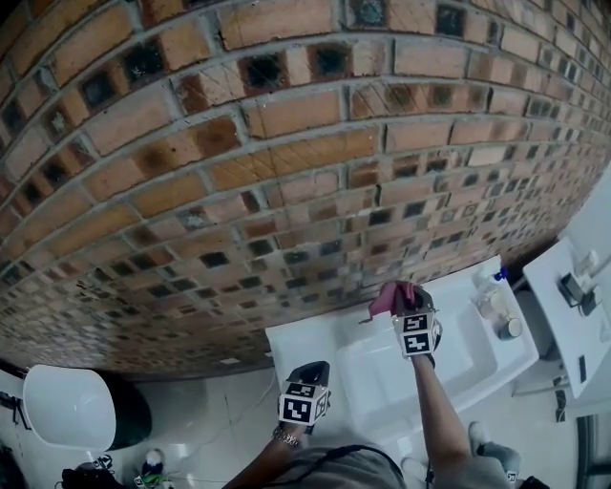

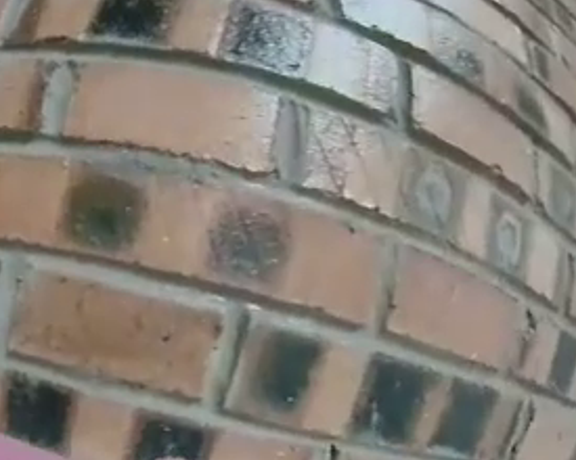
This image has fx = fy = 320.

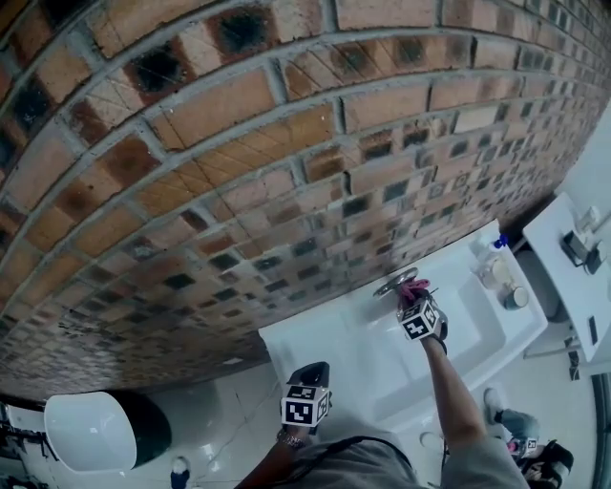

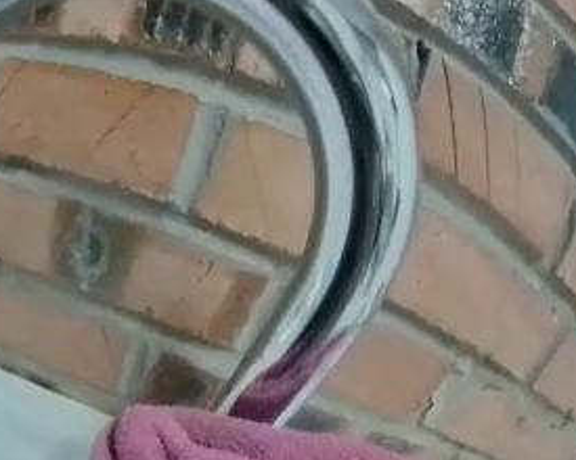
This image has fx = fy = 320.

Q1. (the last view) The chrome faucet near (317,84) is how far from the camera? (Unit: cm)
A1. Approximately 6.6 centimeters.

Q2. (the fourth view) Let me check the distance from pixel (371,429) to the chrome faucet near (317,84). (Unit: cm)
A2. About 19.6 centimeters.

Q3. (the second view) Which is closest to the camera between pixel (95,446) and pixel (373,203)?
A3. Should be pixel (95,446).

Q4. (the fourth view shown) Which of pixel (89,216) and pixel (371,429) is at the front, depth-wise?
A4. pixel (89,216)

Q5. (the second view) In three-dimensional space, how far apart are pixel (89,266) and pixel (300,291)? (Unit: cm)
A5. Looks like 10.7 centimeters.

